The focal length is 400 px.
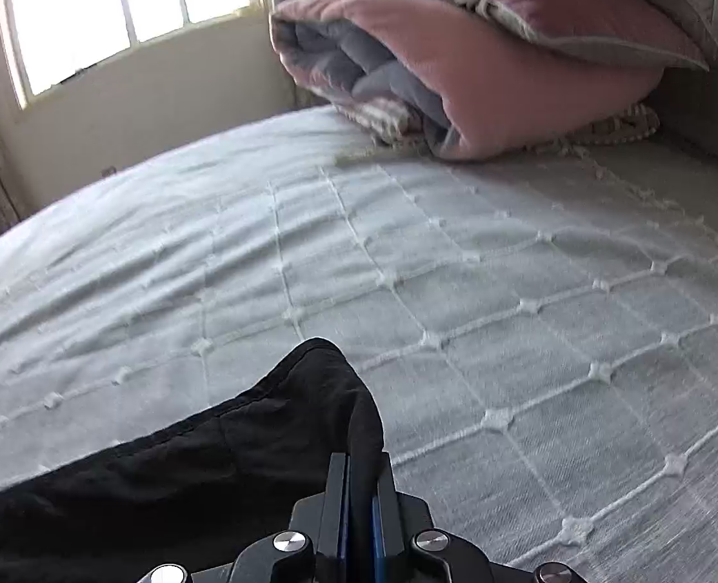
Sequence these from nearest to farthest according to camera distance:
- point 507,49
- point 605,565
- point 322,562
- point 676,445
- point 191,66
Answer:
1. point 322,562
2. point 605,565
3. point 676,445
4. point 507,49
5. point 191,66

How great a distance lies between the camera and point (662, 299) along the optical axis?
0.241m

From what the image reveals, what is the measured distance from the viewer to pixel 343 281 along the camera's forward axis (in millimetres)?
306

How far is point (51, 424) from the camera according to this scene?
0.224 metres

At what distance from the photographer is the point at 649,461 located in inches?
5.77

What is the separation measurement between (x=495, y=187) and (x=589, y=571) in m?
0.389

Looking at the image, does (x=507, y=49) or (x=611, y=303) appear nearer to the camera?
(x=611, y=303)

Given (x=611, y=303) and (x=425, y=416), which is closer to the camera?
(x=425, y=416)

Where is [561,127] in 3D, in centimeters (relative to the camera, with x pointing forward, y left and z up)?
(48.8, -28.4, 24.8)

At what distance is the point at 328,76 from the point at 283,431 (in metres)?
0.703

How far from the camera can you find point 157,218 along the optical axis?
52.1 cm

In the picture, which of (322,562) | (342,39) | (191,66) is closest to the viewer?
(322,562)

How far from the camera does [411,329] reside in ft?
0.821

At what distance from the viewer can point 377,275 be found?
30.7 cm

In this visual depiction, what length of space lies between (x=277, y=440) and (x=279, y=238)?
0.242 meters

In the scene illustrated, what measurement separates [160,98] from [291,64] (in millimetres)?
1256

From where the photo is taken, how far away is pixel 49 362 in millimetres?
285

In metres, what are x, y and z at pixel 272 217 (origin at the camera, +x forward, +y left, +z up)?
(0.431, 0.094, 0.083)

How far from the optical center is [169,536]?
0.486 ft

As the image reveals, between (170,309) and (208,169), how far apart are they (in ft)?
1.493

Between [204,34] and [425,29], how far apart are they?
1.660m

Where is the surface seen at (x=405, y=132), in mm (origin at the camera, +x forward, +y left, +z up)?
(539, -65, 230)

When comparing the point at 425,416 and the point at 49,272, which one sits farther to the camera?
the point at 49,272
